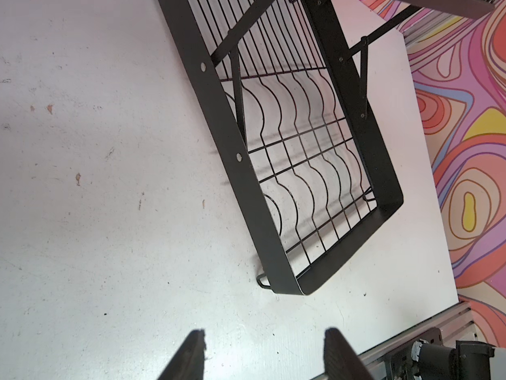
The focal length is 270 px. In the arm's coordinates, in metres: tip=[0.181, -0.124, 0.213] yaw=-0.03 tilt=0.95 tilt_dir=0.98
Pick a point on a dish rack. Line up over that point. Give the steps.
Dish rack: at (240, 159)
Going straight down, the gripper lands at: (129, 305)
Error right in the image ≈ 0.077 m
Error up in the image ≈ 0.133 m
Image right, in the arm's axes = (cos(yaw), sin(yaw)) = (cos(-0.03), sin(-0.03)) = (1.000, -0.030)
Image up, in the arm's axes = (-sin(yaw), cos(yaw)) = (0.030, 1.000)
Move = error right · image right + error up · image up = 0.077 · (1.000, -0.030) + 0.133 · (0.030, 1.000) = (0.081, 0.131) m
Target = tip + move = (0.181, -0.124) + (0.081, 0.131) = (0.262, 0.007) m
Distance to move = √(0.081² + 0.131²) = 0.154 m
Lined up before moving (within 0.02 m)? 0.154 ≥ 0.02, so no
